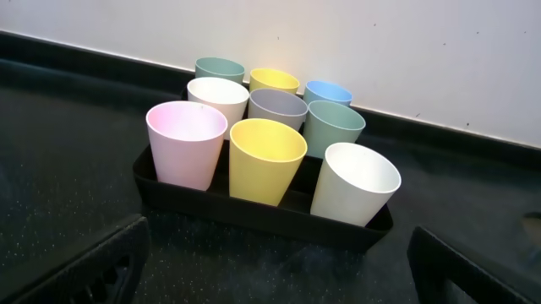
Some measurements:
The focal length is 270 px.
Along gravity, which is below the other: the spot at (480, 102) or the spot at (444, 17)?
The spot at (480, 102).
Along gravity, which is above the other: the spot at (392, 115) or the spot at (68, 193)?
The spot at (392, 115).
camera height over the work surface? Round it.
0.22 m.
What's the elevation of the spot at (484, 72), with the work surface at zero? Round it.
0.16 m.
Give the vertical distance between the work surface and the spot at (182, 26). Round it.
0.12 m.
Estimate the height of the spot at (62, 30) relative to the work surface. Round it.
0.07 m.
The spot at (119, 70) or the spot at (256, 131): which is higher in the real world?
The spot at (256, 131).
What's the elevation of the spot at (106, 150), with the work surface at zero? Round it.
0.00 m.
